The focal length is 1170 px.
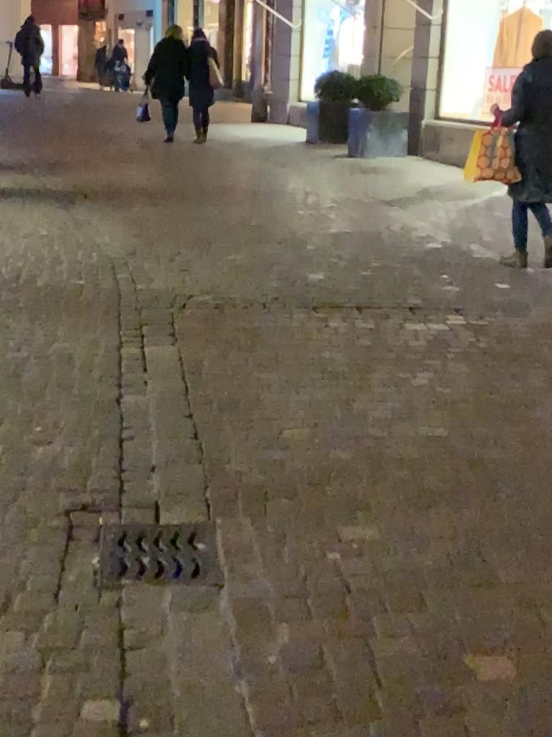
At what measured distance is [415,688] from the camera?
100 inches

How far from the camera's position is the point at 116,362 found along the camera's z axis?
16.2 feet

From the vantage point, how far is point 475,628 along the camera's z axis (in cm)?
283

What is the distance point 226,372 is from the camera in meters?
4.88

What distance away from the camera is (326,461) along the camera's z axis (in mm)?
3934

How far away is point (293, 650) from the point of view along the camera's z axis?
2.71 meters

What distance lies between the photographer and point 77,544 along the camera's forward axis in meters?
3.23

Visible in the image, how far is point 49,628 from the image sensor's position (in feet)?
9.09

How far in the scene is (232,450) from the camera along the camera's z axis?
4.02 metres
